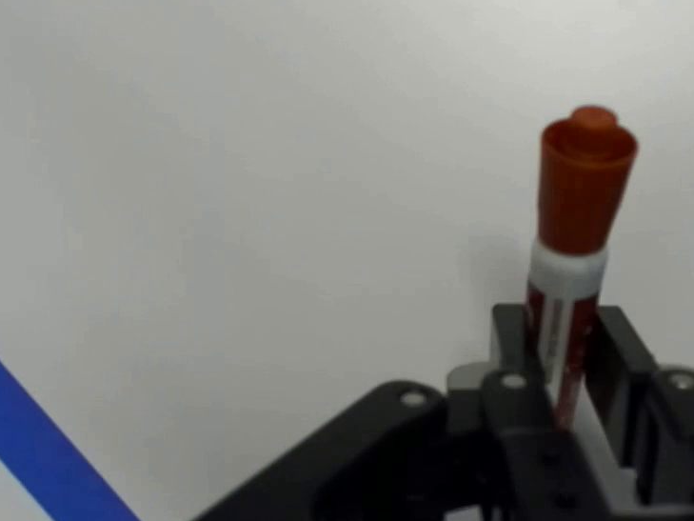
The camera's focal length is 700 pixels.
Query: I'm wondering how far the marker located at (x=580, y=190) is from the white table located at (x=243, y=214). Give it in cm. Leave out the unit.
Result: 13.4
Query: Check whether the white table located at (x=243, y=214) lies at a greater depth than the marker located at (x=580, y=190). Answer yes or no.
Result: Yes
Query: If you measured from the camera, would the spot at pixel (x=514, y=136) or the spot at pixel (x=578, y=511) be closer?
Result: spot at pixel (x=578, y=511)
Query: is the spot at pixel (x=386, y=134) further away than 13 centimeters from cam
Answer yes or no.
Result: Yes
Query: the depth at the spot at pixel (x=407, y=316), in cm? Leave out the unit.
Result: 22.5
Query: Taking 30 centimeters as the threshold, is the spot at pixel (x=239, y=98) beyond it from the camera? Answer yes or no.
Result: No
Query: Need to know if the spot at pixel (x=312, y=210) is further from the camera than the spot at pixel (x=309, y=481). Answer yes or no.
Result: Yes
